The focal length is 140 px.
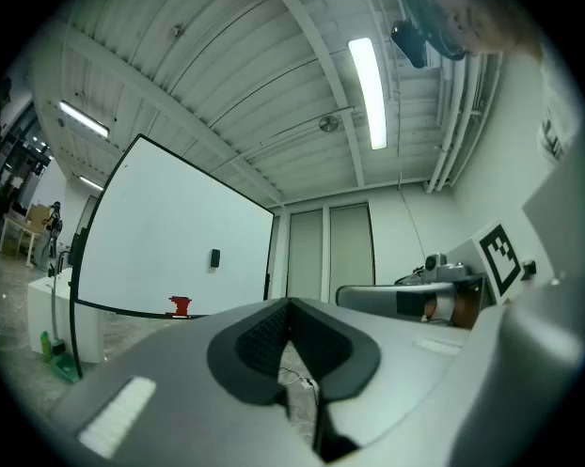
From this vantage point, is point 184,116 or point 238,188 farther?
point 238,188

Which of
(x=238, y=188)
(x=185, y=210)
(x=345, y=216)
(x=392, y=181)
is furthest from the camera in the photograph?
(x=238, y=188)

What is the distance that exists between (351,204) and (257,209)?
71.84 inches

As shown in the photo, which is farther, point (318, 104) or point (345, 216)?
point (345, 216)

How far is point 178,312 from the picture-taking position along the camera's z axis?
53.7 cm

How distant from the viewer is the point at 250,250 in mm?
983

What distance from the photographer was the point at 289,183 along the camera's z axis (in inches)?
97.59

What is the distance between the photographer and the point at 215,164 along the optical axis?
207.9 cm

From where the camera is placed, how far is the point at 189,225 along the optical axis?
65.8 cm

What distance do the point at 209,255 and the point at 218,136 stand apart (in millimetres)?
1774

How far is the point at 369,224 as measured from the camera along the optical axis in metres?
2.138

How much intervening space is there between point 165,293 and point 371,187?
2.606 meters

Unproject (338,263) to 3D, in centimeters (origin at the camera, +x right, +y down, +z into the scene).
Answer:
(72.5, 48.1, 217.6)

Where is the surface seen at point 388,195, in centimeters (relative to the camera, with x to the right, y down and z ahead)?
(154.6, -60.0, 198.5)

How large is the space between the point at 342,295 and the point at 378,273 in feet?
6.832

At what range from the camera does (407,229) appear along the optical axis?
1718 millimetres

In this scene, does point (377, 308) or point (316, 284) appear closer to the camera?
point (377, 308)

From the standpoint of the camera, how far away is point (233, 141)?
1693 millimetres

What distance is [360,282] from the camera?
1.935 m

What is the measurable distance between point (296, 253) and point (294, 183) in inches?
49.60

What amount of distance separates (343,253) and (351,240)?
0.810ft

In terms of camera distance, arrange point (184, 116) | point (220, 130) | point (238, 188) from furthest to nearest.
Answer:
point (238, 188) > point (220, 130) > point (184, 116)

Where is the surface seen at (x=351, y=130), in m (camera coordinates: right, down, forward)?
(0.618, -1.085, 1.229)
